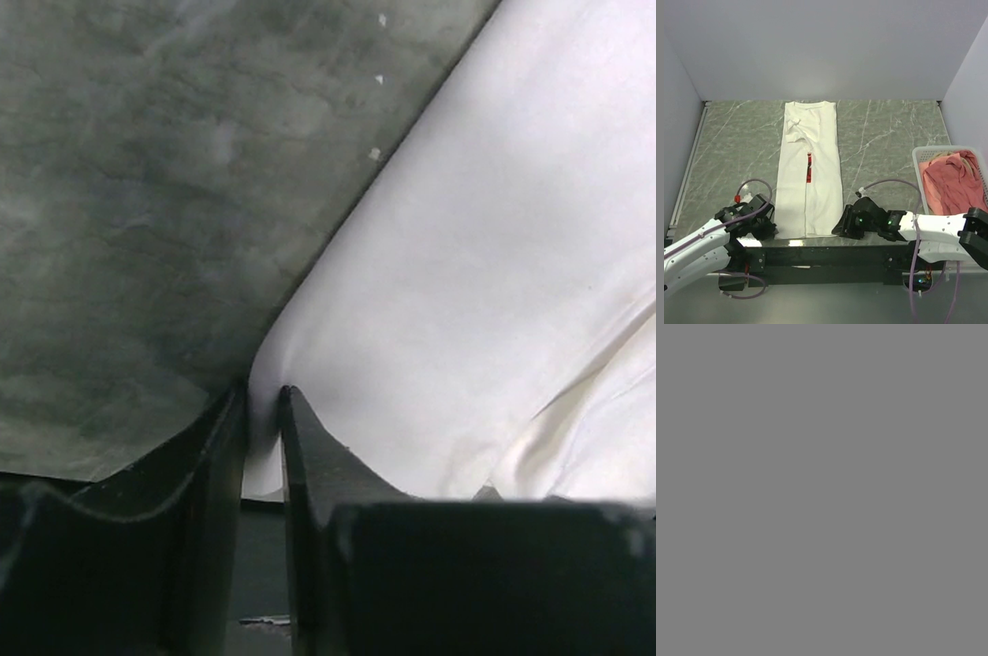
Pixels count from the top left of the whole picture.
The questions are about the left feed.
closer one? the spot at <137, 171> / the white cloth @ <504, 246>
the spot at <137, 171>

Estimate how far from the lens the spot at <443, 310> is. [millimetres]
approximately 153 millimetres

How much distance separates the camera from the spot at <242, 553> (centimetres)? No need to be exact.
approximately 19 centimetres

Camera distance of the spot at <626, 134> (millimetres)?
approximately 141 millimetres

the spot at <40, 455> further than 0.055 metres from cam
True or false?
true

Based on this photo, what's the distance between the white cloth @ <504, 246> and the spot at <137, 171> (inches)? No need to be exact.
approximately 4 inches

